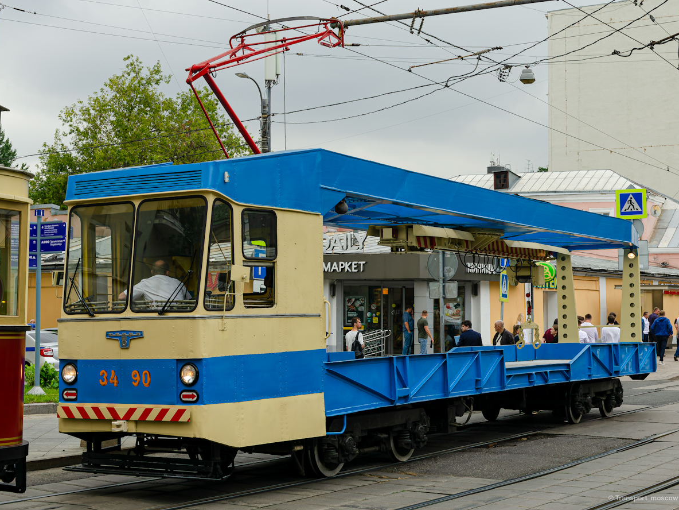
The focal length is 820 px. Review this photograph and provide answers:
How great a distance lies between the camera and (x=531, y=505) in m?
7.66

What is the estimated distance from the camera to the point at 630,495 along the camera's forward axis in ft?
26.3

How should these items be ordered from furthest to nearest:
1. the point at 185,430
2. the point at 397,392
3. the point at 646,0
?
1. the point at 646,0
2. the point at 397,392
3. the point at 185,430

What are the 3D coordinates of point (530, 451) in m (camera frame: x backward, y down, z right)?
(-11.13, 2.66, 2.58)

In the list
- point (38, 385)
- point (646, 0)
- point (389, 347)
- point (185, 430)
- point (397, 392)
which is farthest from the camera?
point (646, 0)

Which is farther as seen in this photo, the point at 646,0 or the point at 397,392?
the point at 646,0

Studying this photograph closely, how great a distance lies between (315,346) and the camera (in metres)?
8.53

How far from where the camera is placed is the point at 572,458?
10.5 metres

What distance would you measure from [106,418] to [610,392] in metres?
10.4

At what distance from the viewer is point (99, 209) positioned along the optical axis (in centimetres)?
819

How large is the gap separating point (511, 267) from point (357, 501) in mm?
8063

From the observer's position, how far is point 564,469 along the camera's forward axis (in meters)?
9.69

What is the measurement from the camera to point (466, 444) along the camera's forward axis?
11.9m

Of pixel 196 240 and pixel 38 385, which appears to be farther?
pixel 38 385

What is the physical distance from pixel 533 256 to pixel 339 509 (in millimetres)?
8079

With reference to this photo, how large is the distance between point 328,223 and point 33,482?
4544mm

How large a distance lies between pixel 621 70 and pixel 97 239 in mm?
47825

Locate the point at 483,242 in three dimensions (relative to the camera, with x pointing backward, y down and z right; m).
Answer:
(-12.64, -0.20, 2.22)

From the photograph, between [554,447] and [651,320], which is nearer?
[554,447]

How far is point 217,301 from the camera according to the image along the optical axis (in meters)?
7.58

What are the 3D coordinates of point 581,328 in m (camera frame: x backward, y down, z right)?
(-19.47, 1.73, 5.72)

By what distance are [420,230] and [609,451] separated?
12.8 feet

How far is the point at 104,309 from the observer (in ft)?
26.0
